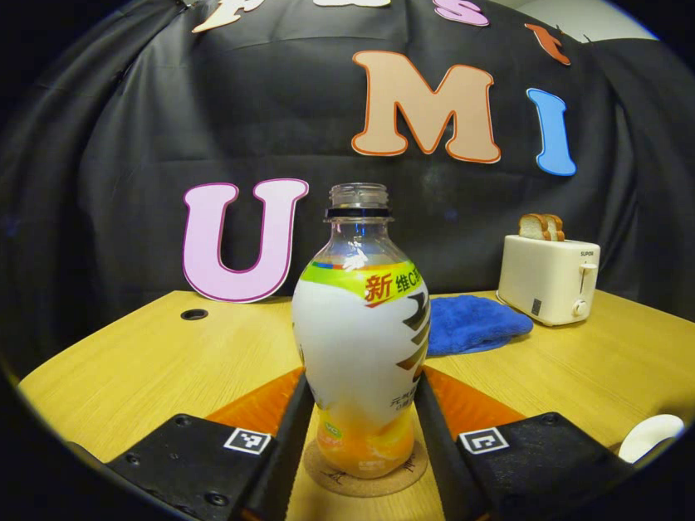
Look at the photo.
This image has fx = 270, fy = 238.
In terms of distance to the camera, between pixel [254, 126] and the blue towel seen at [475, 323] the larger belongs to pixel [254, 126].
In this image, the depth of pixel [322, 300] is roughly 9 centimeters.
The estimated depth of pixel [545, 175] from the camera is 53 centimeters.
The distance between the lens and pixel [501, 294] is 50 centimeters.
From the viewpoint of this photo, pixel [366, 411] is 10 centimeters away.
Looking through the camera, pixel [441, 361] is about 29 centimeters away.
The straight-line distance between the blue towel seen at [475, 323] and pixel [322, 300] is 30 centimeters.
Measured from the camera, pixel [442, 396] is 10 centimeters away.
